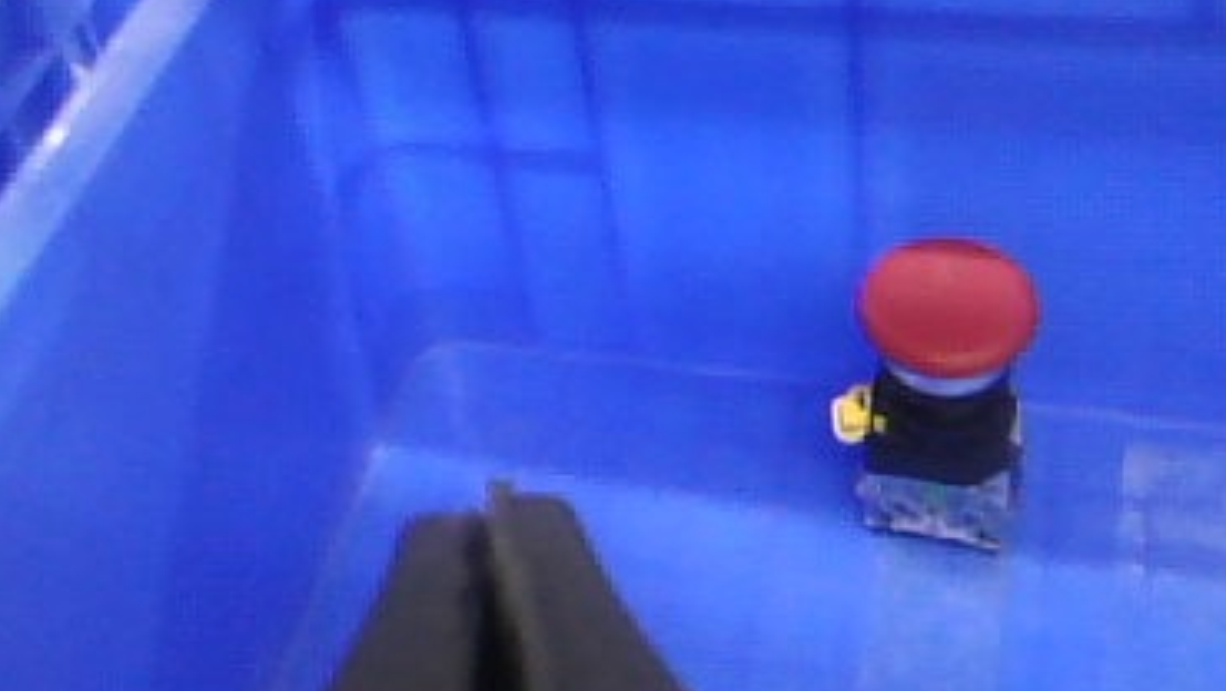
1. open gripper how much for the red button at (945, 303) in centimetres? Just the number.
3.7
2. Tell me the distance from the camera to the red button at (945, 303). Answer in centimetres. Just the number.
34.6
